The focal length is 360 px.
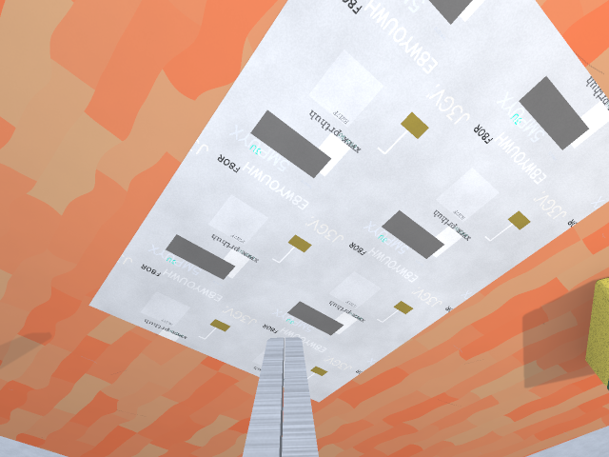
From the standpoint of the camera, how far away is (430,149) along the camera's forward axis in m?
0.194

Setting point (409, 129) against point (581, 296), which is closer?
point (409, 129)

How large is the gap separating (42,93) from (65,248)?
0.095 metres

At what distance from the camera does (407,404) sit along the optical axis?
33.8 centimetres

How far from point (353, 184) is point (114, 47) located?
13.3cm

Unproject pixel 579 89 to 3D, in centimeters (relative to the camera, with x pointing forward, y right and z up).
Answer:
(17.8, 13.5, 6.8)

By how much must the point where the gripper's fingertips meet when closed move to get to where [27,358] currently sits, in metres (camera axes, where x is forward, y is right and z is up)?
(0.151, -0.211, -0.061)

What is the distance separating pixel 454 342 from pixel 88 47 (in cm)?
30.2

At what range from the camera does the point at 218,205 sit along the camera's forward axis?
0.690 ft

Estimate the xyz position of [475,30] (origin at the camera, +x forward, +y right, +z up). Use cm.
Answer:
(16.2, 7.6, 8.8)

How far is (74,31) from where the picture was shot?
15.9cm

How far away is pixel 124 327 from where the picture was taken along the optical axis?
26.8 cm

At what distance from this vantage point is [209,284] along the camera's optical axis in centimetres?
24.5

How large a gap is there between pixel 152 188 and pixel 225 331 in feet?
0.410

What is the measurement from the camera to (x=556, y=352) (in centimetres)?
29.9

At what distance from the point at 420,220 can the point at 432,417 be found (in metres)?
0.237

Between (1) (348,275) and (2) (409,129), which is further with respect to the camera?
(1) (348,275)

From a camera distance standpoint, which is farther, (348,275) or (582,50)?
(348,275)

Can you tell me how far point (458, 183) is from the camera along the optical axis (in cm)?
20.6

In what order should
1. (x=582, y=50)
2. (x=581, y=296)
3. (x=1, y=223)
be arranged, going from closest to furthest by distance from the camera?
(x=582, y=50) → (x=1, y=223) → (x=581, y=296)

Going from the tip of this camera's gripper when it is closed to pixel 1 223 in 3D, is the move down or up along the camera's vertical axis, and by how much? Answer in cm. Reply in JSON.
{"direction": "up", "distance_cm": 4.5}

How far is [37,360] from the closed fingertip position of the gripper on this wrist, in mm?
262

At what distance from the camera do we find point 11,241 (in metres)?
0.221

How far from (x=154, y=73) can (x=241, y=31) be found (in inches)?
1.78

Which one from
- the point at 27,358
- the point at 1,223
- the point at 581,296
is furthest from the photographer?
the point at 27,358

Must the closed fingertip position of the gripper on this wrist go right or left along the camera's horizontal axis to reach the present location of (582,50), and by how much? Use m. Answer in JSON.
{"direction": "right", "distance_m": 0.136}

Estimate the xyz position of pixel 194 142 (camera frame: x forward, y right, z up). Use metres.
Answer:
(0.189, -0.057, 0.045)
